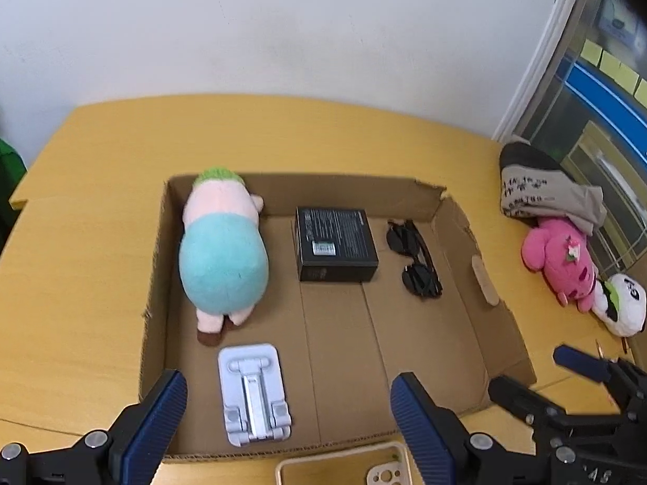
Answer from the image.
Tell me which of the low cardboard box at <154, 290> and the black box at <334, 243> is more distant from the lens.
black box
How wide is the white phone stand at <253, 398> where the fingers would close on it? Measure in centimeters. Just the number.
6.6
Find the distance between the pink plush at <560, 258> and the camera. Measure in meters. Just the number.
0.458
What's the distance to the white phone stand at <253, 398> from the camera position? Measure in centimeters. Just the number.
30.8
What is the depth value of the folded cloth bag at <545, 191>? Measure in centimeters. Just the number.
52.7
